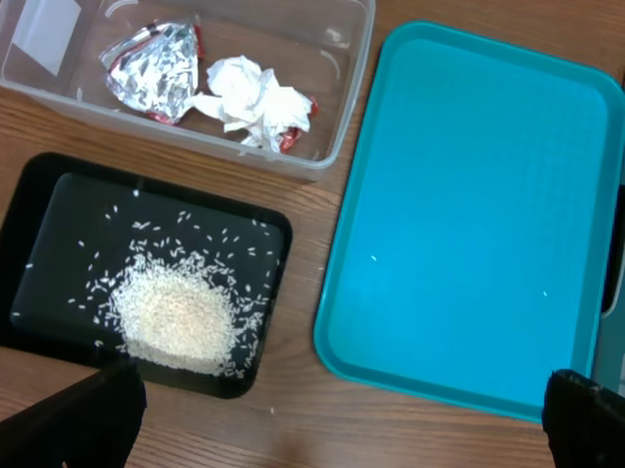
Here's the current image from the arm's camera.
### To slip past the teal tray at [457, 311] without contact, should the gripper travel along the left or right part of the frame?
left

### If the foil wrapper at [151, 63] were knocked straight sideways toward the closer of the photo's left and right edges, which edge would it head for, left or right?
left

